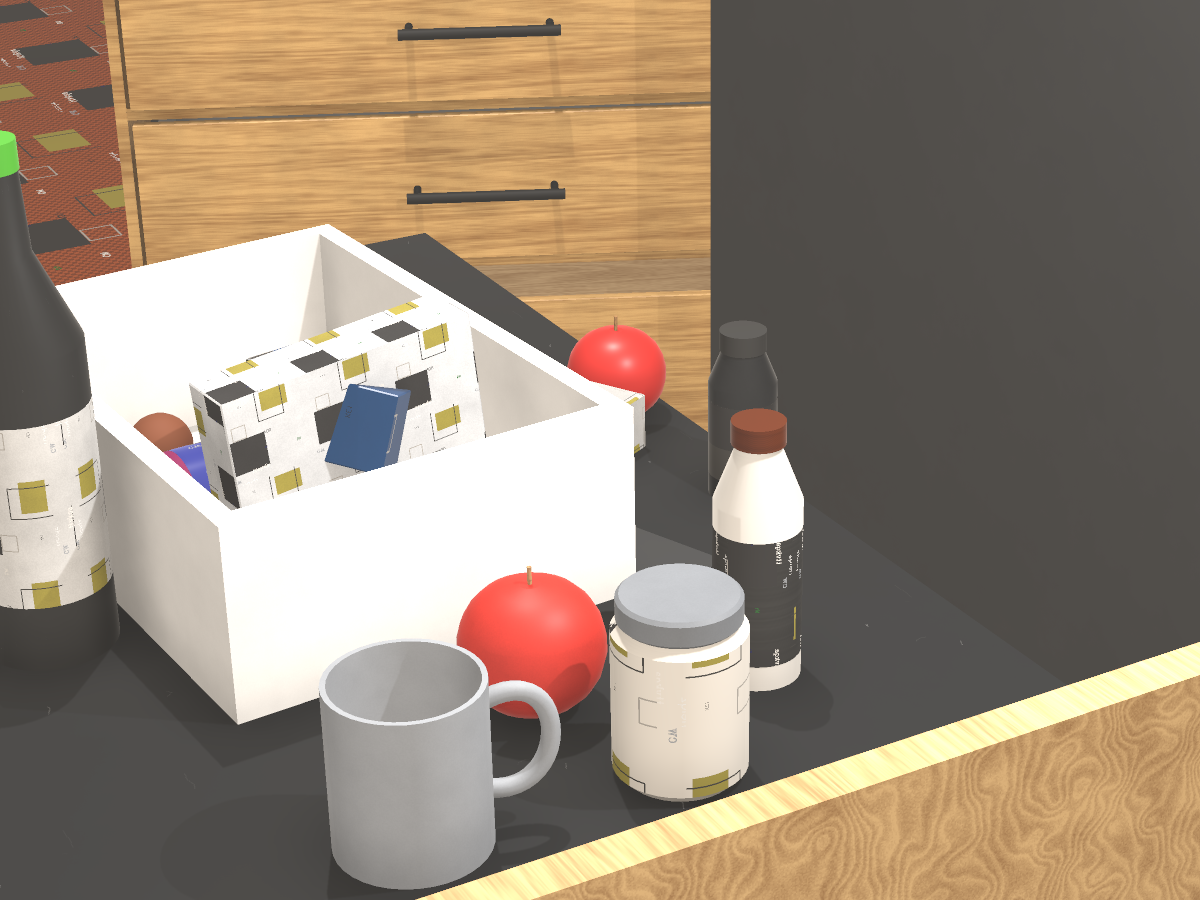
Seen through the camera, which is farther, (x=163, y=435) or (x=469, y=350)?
(x=163, y=435)

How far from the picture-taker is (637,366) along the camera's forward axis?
5.264 ft

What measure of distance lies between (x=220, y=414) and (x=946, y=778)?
21.93 inches

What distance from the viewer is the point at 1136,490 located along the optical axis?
1678 millimetres

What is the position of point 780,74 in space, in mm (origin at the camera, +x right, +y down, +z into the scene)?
(150, -311, 1975)

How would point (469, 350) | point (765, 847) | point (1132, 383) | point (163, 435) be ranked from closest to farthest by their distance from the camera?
1. point (765, 847)
2. point (469, 350)
3. point (163, 435)
4. point (1132, 383)

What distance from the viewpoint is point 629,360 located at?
5.259 ft

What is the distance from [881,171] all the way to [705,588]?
75.2 centimetres

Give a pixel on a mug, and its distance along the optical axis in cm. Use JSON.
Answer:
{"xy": [420, 770], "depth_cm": 112.4}

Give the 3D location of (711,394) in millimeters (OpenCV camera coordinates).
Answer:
(70, -35, 1500)

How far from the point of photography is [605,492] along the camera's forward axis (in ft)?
4.517

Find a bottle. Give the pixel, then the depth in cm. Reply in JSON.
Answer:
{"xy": [763, 543], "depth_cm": 127.3}

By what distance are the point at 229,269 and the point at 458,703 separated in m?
0.520

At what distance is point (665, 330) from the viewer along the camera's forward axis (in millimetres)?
2399

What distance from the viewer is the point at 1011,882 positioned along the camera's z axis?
3.082 feet

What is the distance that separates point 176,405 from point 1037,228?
24.51 inches

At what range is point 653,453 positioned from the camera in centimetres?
159.0

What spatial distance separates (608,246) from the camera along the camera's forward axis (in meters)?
2.448

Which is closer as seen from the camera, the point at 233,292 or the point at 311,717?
the point at 311,717
